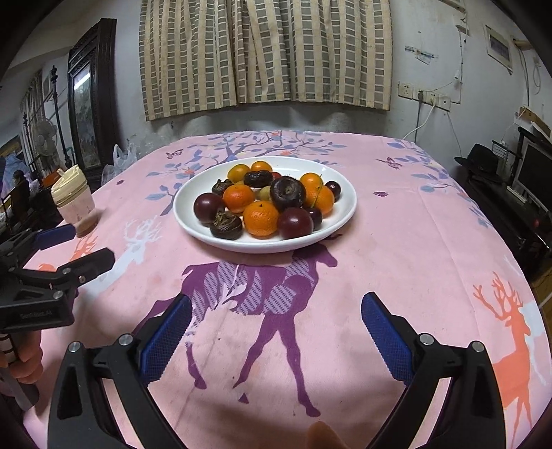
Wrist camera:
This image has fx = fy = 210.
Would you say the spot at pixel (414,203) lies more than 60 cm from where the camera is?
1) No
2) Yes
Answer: 1
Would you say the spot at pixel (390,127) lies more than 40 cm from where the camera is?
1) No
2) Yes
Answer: 2
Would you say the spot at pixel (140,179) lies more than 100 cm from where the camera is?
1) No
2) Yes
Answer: 1
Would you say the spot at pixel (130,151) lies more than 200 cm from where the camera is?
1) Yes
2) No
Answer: 2
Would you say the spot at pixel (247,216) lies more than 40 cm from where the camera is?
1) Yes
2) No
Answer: 2
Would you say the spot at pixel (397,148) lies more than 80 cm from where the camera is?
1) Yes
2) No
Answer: 2
